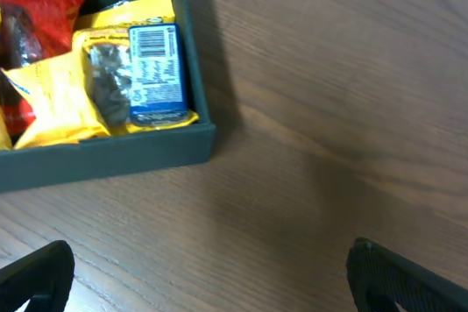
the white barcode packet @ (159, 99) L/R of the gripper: left
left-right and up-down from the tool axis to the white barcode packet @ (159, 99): left: 3.4 cm / up: 2.6 cm
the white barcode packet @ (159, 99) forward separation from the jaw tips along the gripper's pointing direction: 11.9 cm
